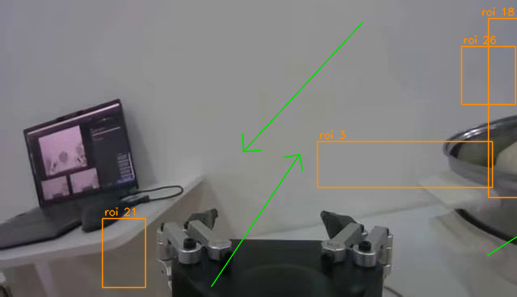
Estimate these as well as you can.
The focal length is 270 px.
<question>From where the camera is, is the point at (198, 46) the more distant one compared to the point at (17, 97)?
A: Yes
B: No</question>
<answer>B</answer>
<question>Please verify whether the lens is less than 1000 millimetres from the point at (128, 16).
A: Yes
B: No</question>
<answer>A</answer>
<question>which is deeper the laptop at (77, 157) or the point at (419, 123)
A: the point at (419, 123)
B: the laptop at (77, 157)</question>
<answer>B</answer>
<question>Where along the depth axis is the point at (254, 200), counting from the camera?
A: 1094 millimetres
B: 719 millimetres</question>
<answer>B</answer>
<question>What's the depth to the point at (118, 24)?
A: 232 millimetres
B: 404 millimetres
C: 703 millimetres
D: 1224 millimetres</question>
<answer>C</answer>
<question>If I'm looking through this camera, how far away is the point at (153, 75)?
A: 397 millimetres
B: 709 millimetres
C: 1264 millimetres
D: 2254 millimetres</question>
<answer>B</answer>
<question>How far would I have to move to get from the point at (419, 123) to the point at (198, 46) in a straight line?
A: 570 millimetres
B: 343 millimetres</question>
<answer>A</answer>
